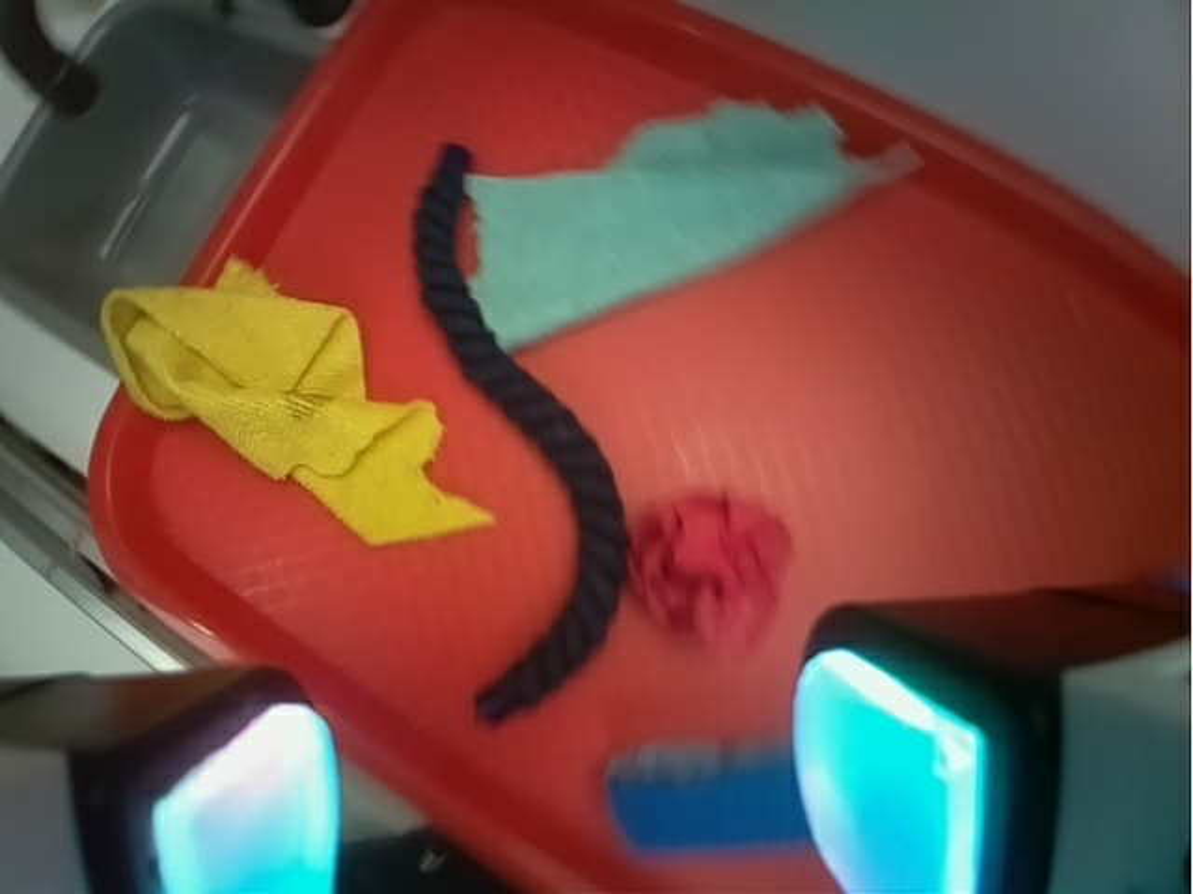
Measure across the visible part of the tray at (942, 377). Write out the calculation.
Physical span ~ 30.8 cm
Opposite edges: (435, 821), (889, 99)
Span in the image = sqrt((889 - 435)**2 + (821 - 99)**2) = 853 px
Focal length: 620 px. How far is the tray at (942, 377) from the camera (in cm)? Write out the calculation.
Distance from the camera = focal length * physical span / span in the image = 620 * 30.8 / 853 = 22.4 cm
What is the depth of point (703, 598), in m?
0.175
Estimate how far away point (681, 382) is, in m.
0.225
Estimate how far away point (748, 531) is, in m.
0.176
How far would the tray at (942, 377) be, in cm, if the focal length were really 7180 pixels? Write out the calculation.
Distance from the camera = focal length * physical span / span in the image = 7180 * 30.8 / 853 = 259.3 cm
